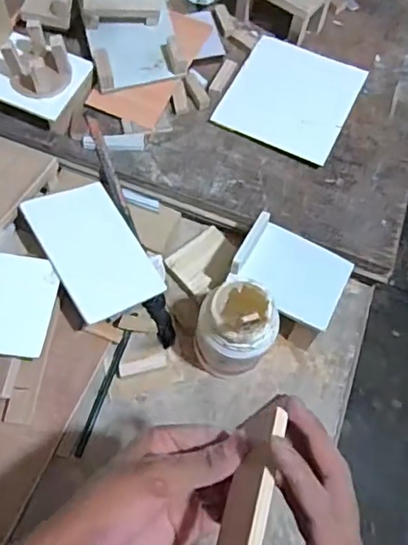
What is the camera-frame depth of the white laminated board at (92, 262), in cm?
61.3
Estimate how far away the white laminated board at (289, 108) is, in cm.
72.0
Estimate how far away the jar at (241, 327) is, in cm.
55.1
